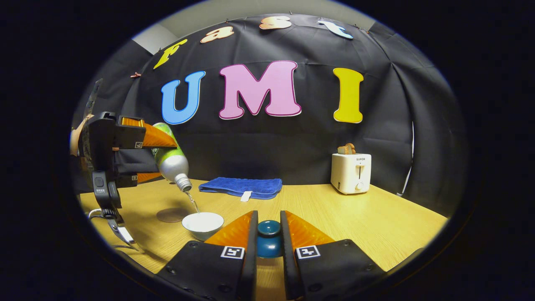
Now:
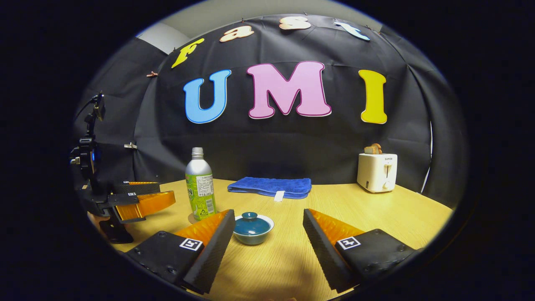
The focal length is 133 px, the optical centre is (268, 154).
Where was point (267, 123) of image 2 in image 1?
[237, 124]
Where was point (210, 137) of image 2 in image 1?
[183, 137]
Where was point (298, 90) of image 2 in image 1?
[268, 90]
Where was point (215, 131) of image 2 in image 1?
[188, 132]
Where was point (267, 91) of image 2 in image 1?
[237, 91]
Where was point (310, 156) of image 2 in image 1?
[280, 156]
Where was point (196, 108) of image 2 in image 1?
[171, 109]
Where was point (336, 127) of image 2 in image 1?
[307, 126]
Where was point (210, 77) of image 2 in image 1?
[186, 79]
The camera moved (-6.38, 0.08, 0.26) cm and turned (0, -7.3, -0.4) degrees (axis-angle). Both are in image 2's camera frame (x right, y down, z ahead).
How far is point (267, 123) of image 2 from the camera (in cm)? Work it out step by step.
Same point in image 1: (237, 124)
Lens distortion: too large to triangulate
Depth ~ 60.3 cm
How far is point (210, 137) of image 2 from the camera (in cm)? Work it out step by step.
Same point in image 1: (183, 137)
Lens distortion: too large to triangulate
Depth ~ 67.8 cm
